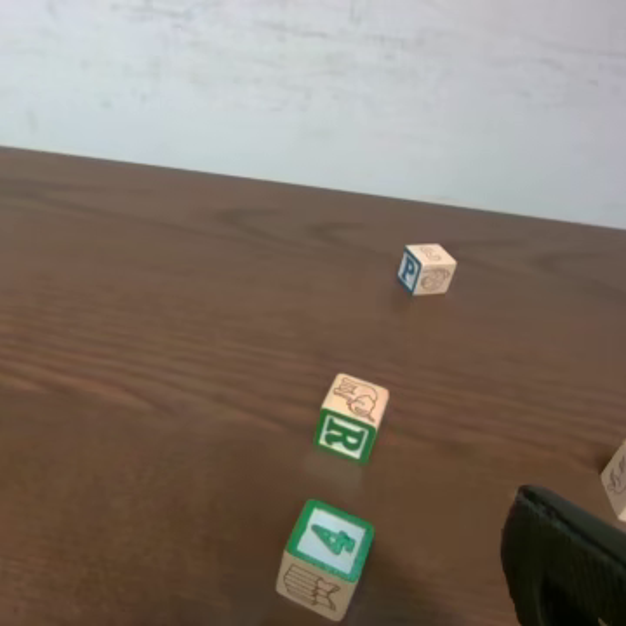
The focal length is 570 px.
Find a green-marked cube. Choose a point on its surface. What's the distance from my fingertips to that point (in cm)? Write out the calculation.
Where the fingertips would meet: at (235, 514), depth ≈ 9.5 cm
Green-marked cube: at (331, 536), depth ≈ 22.7 cm
Ahead = object depth - fingertip depth = 22.7 - 9.5 = 13.2 cm
Right of the fingertips ≈ 3.7 cm
Down from the fingertips ≈ 5.6 cm
Total distance = √(ahead² + right² + down²) = √(13.2² + 3.7² + 5.6²) = 14.8 cm
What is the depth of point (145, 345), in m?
0.361
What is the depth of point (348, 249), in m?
0.490
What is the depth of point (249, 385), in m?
0.340
